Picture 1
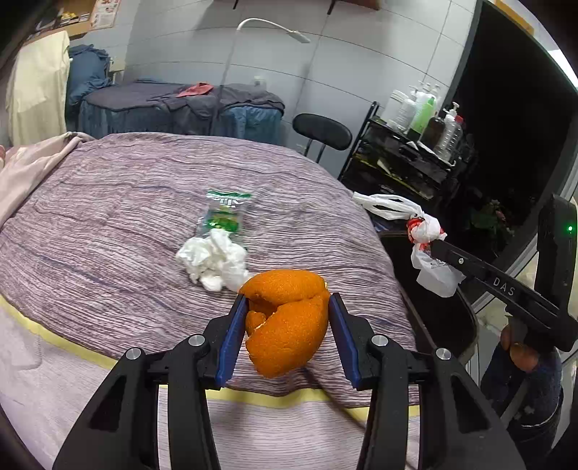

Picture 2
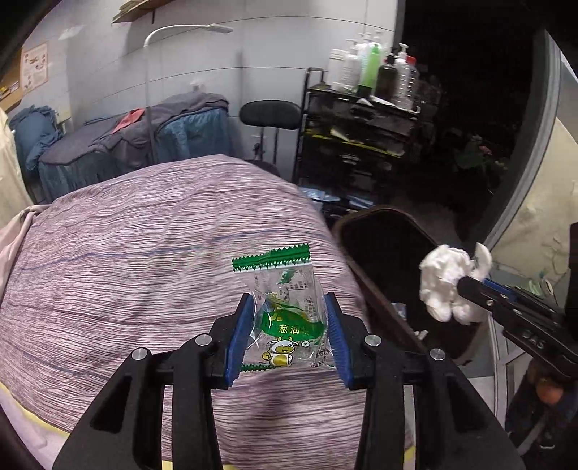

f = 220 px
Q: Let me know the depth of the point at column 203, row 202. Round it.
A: 27 centimeters
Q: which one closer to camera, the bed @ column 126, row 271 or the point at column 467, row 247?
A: the bed @ column 126, row 271
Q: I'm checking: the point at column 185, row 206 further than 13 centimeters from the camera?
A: yes
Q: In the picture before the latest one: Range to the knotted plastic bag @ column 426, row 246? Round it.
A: 19 centimeters
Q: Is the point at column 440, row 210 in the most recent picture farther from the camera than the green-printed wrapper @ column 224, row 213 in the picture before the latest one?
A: yes
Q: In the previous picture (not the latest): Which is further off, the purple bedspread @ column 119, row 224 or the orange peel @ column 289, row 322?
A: the purple bedspread
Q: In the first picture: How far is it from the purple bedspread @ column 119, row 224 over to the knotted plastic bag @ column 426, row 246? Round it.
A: 34 centimeters
